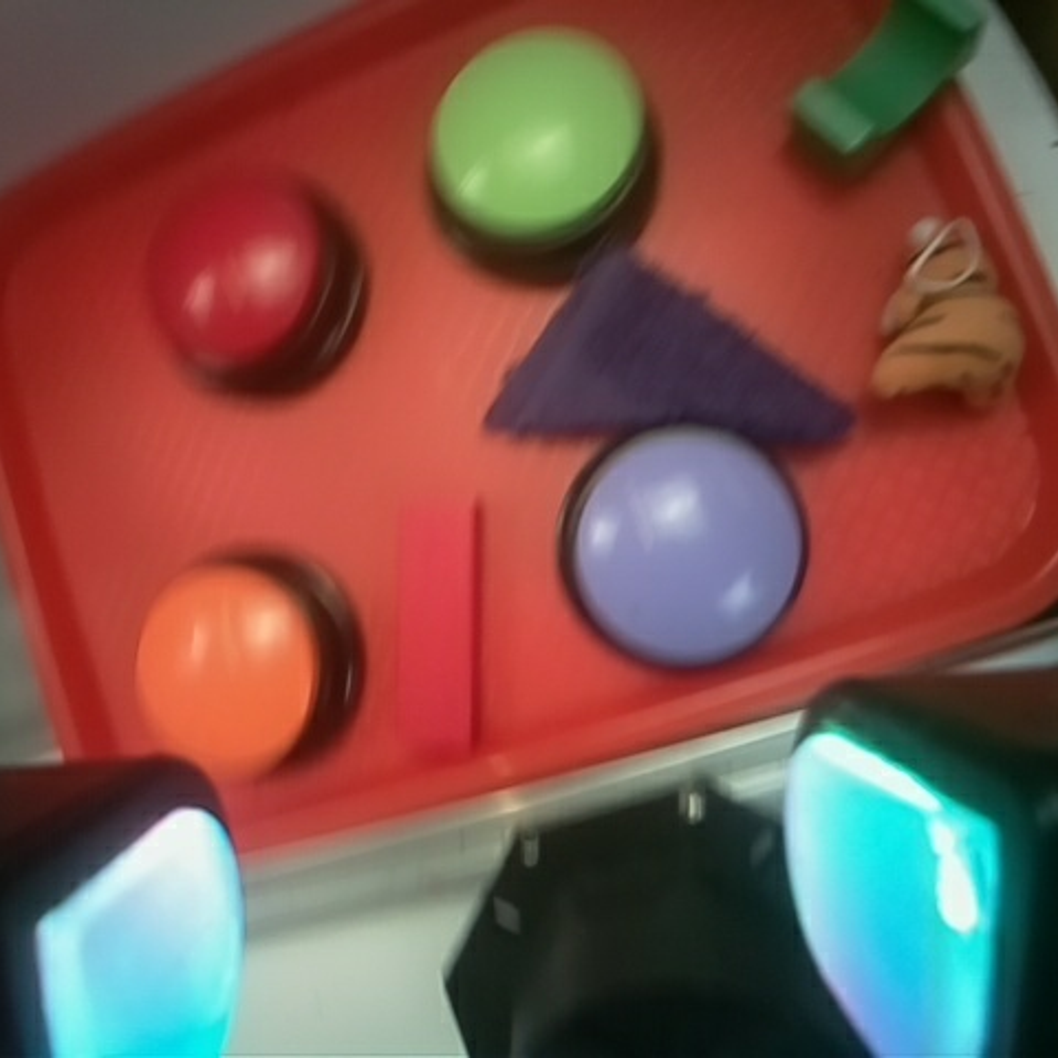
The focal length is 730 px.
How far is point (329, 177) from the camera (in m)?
0.288
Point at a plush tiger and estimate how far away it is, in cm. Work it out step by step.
Location: (946, 342)
Opposite edges: (885, 306), (1019, 316)
Size in pixels = sqrt((1019 - 885)^2 + (316 - 306)^2) = 134 px
Actual size ≈ 4.0 cm
Depth = focal length * actual size / size in pixels = 730 * 4.0 / 134 = 21.8 cm
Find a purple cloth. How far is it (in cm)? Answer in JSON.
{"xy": [668, 369], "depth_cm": 25.0}
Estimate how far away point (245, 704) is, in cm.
26.1
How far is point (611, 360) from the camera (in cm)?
25.5
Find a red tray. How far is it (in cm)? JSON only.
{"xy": [106, 510], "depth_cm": 30.2}
